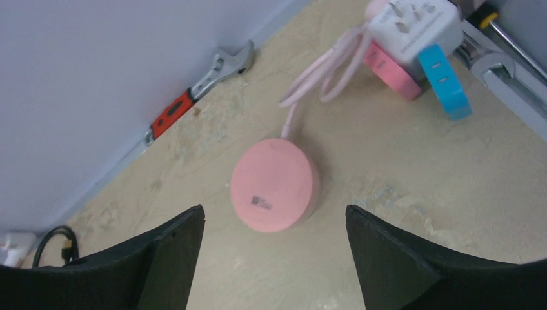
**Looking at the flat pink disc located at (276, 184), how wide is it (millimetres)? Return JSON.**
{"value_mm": 100}

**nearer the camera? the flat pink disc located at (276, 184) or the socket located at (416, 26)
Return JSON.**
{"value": "socket"}

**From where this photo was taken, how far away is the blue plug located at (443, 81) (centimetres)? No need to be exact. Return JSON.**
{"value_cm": 20}

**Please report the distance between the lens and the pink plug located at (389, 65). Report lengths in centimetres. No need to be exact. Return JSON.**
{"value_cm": 23}

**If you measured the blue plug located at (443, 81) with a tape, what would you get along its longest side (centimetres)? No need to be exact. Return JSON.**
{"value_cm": 6}

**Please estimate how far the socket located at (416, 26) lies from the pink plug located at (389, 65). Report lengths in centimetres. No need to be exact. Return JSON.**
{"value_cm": 4}

